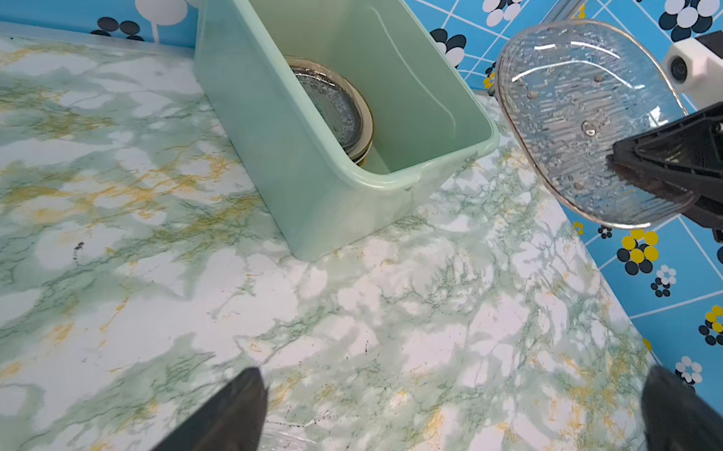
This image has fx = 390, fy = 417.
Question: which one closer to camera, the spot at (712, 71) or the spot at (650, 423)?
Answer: the spot at (650, 423)

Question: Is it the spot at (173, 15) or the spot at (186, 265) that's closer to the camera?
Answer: the spot at (186, 265)

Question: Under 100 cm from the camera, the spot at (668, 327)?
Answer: yes

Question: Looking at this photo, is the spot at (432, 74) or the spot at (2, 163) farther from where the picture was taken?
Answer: the spot at (432, 74)

